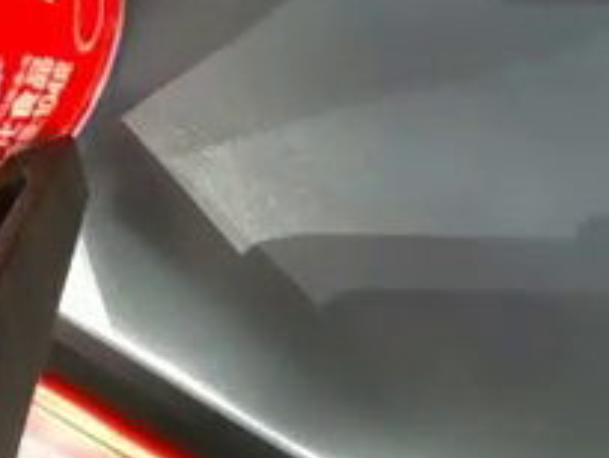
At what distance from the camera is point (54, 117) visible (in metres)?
0.13

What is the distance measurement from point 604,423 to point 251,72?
0.07 metres

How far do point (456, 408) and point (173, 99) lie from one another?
2.34 inches

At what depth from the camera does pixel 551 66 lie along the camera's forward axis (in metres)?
0.13

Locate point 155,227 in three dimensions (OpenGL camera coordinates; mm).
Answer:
(-21, 0, -142)

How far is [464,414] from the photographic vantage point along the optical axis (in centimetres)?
13.8

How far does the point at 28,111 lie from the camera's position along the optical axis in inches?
4.82

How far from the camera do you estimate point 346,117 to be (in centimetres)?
13.4

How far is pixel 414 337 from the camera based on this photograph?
13.8cm

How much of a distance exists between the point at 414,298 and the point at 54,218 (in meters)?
0.05

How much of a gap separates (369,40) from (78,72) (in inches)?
1.55

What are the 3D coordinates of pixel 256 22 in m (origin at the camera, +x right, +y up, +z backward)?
(-0.007, 0.028, -0.135)

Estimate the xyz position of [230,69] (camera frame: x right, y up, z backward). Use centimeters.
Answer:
(-1.0, 2.2, -13.6)

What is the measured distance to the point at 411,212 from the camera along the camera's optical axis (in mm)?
134

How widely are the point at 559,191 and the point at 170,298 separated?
0.06 m

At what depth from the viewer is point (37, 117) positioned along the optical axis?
0.12 meters

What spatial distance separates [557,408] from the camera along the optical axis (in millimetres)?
135
